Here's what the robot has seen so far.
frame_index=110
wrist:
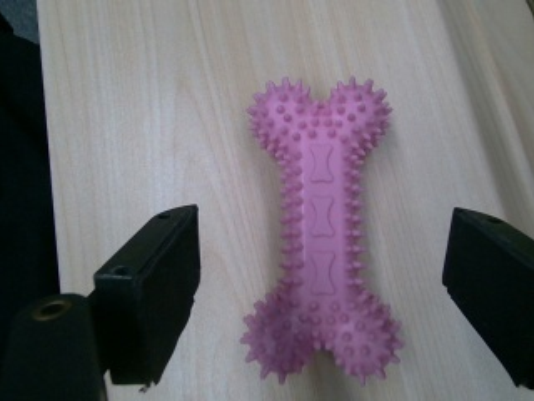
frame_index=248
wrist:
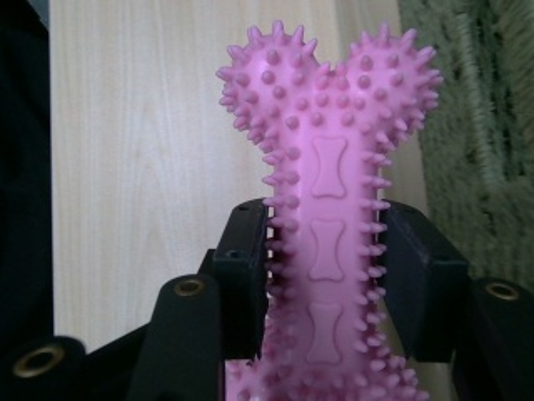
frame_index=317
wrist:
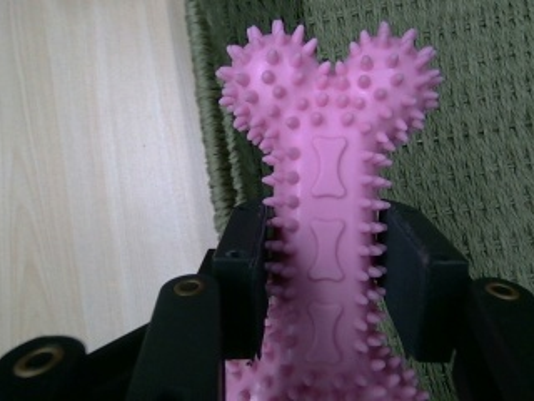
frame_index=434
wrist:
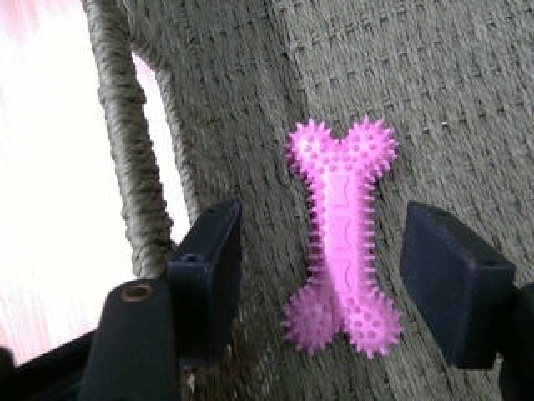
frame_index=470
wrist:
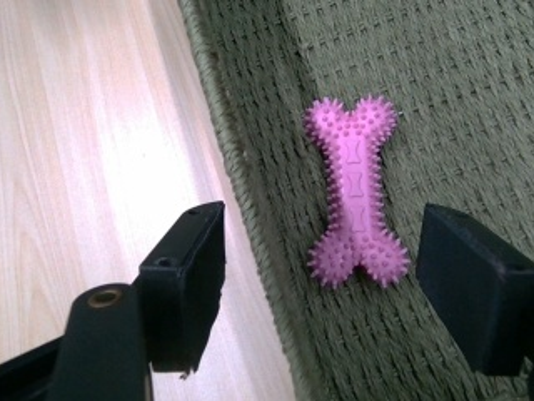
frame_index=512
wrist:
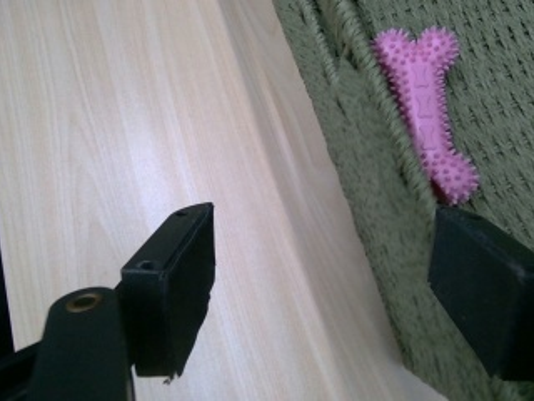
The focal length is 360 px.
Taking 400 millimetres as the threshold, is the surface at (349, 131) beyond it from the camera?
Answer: No.
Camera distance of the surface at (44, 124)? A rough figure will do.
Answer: ~287 millimetres.
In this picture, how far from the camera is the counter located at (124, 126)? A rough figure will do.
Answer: ~278 millimetres.
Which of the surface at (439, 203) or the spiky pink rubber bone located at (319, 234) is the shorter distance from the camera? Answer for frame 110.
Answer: The spiky pink rubber bone located at (319, 234).
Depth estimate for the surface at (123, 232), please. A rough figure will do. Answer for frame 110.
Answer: ~171 millimetres.
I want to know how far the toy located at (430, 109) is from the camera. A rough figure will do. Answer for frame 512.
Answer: ~216 millimetres.
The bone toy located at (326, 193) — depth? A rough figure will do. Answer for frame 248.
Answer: ~78 millimetres.
